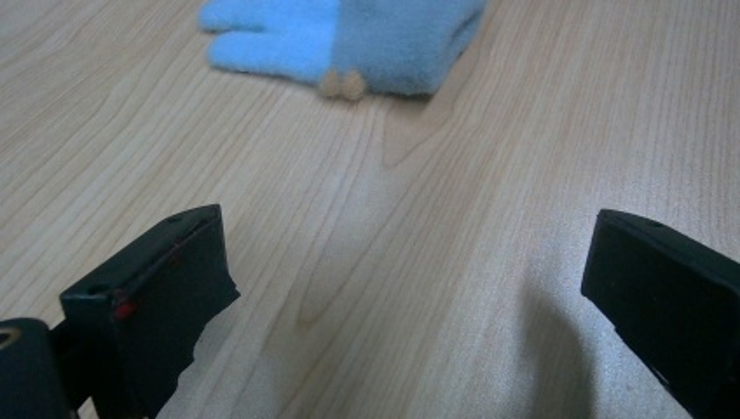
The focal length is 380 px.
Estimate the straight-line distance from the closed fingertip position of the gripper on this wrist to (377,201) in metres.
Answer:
0.017

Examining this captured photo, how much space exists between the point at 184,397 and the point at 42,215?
0.091 m

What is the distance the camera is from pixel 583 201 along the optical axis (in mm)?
119

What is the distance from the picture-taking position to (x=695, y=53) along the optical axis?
0.473 feet

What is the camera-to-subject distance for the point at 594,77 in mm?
143

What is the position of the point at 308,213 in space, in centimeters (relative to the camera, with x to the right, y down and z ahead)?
(-2.1, 0.1, 12.6)

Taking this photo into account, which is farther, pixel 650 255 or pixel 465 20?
pixel 465 20

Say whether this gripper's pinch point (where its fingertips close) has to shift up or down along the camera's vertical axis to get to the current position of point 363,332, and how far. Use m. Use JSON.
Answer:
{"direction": "down", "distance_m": 0.027}

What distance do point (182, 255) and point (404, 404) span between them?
0.065 m

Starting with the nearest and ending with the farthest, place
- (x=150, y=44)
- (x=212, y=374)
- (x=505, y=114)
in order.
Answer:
(x=212, y=374) → (x=505, y=114) → (x=150, y=44)

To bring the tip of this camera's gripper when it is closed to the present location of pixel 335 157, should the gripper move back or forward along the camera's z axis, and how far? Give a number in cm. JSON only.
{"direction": "forward", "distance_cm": 2.2}

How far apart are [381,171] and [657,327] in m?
0.086

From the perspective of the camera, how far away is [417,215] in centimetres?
12.1

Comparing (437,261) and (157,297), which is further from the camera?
(437,261)

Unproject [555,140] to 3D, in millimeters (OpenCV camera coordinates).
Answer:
(64, -24, 131)

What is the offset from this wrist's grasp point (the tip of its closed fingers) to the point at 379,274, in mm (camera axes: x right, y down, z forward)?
(-7, 12, 0)

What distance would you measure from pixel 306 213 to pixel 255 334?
0.040 metres

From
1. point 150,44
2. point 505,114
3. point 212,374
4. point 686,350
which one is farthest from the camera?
point 150,44

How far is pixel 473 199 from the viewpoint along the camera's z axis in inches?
4.82

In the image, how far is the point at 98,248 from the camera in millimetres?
127

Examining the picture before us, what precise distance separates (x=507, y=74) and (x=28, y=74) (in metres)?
0.217

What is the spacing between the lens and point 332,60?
0.147 m

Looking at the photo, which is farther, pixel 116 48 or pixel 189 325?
pixel 116 48

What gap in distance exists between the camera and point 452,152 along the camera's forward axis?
0.132 m

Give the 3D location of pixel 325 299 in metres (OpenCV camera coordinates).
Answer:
(-0.013, 0.026, 0.111)

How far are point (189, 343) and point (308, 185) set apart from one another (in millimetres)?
67

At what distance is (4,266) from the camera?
0.417ft
